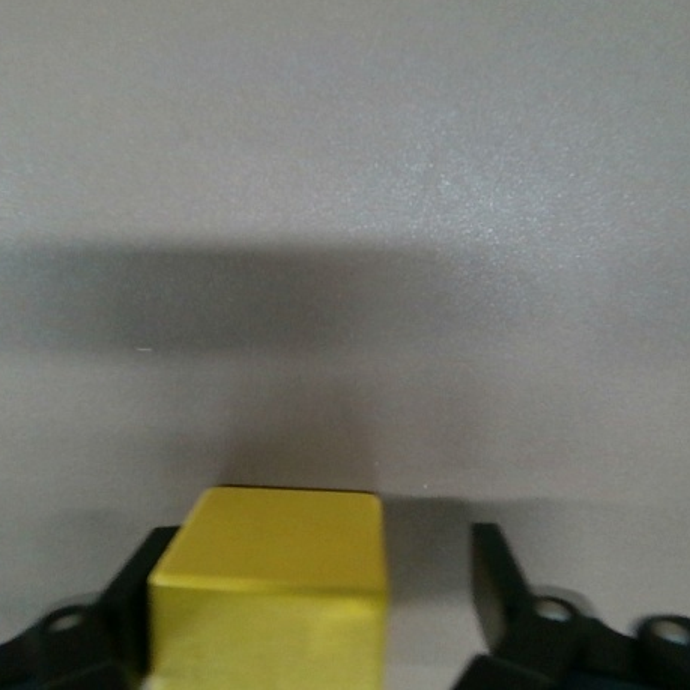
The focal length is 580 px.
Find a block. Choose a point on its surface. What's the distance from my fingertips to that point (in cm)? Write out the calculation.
Where the fingertips would meet: at (327, 543), depth ≈ 16.4 cm
Block: at (275, 570), depth ≈ 12.0 cm
Forward = object depth - fingertip depth = 12.0 - 16.4 = -4.4 cm
Right of the fingertips ≈ -0.8 cm
Down from the fingertips ≈ -1.0 cm
Straight-line distance = √(forward² + right² + down²) = √((-4.4)² + (-0.8)² + (-1.0)²) = 4.6 cm
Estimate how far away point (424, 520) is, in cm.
15.9
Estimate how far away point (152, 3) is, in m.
0.139
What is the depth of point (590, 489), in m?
0.157
